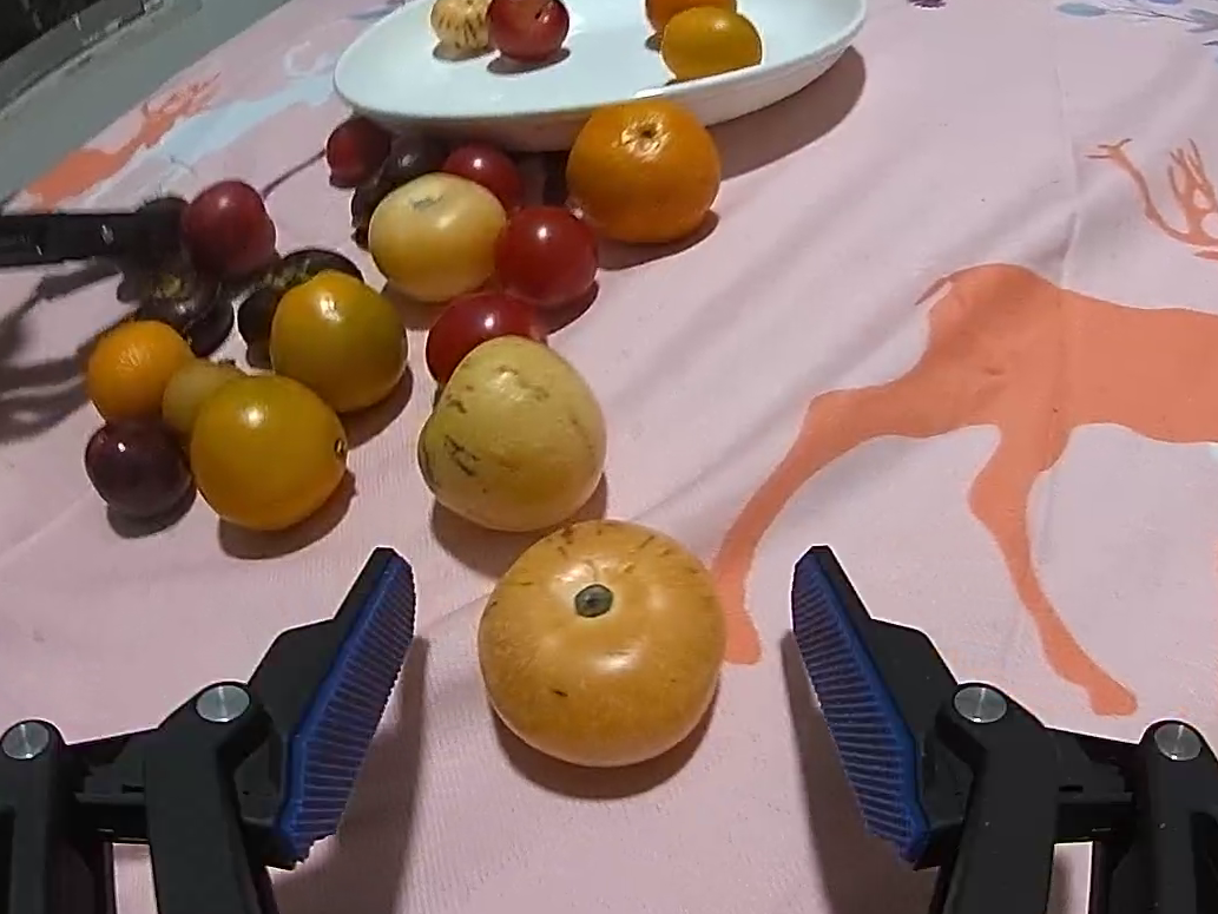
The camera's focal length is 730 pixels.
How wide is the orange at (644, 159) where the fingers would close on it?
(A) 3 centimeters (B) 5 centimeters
B
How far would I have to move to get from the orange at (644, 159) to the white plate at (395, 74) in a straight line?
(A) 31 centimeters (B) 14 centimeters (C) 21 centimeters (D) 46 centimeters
C
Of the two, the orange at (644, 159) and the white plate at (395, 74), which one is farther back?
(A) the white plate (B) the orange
A
